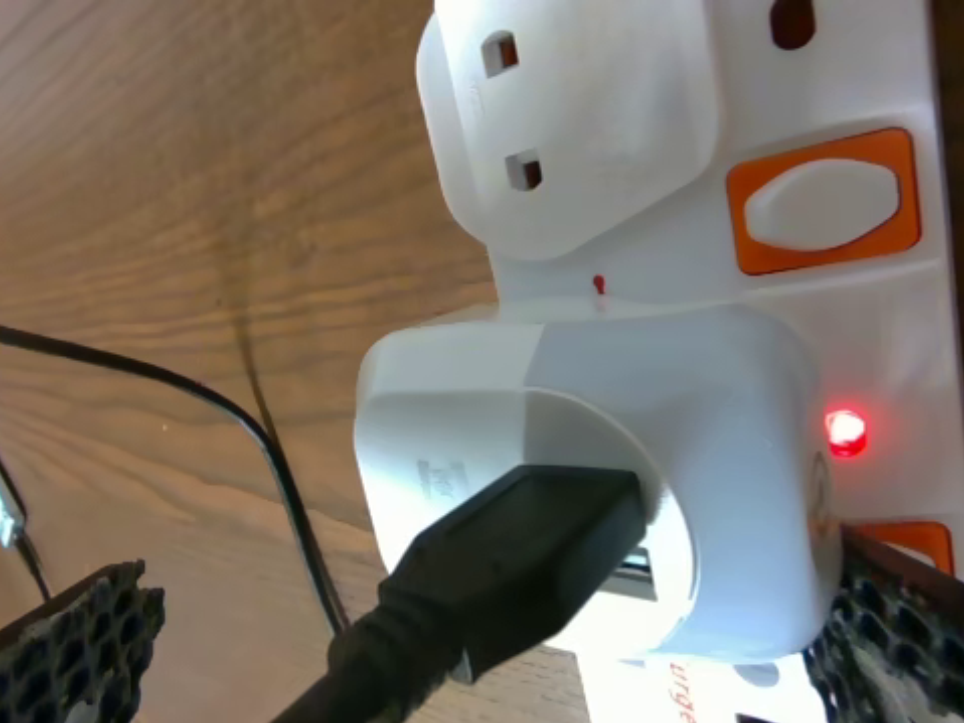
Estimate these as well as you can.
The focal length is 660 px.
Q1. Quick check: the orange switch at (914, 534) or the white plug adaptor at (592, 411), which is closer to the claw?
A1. the white plug adaptor

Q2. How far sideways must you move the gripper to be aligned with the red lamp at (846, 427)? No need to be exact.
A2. 55mm to the right

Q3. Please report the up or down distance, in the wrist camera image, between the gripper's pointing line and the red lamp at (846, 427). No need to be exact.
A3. 25mm up

